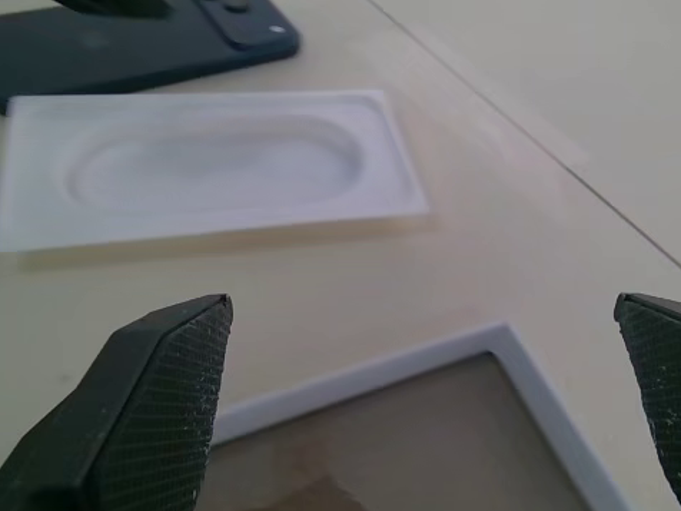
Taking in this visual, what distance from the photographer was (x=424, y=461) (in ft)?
0.606

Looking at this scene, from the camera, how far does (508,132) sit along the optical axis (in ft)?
1.046

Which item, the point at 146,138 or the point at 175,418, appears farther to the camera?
the point at 146,138

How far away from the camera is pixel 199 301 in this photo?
0.310ft

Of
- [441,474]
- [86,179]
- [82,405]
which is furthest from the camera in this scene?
[86,179]

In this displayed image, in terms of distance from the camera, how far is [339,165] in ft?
0.924

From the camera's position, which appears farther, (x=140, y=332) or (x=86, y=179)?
(x=86, y=179)

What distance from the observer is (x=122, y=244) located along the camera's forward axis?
0.234 metres

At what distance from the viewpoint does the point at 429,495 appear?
0.177m

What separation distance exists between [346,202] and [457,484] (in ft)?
0.441

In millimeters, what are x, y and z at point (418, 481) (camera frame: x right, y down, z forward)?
(25, 74, 180)

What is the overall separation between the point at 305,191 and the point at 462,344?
4.10 inches

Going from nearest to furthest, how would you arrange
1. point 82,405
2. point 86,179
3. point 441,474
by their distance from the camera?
1. point 82,405
2. point 441,474
3. point 86,179

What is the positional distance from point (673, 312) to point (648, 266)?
205mm

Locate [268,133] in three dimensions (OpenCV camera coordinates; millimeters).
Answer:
(-37, -62, 293)

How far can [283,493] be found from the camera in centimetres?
17.3

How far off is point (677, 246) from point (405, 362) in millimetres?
166

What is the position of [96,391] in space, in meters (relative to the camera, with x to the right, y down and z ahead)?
(-0.028, 0.016, 0.065)

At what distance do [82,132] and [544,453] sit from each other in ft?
0.808

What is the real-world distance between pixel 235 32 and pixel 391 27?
0.113 m

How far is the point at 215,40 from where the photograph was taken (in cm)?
32.6

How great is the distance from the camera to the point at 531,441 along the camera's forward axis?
0.628 feet

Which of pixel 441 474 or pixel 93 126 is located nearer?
pixel 441 474
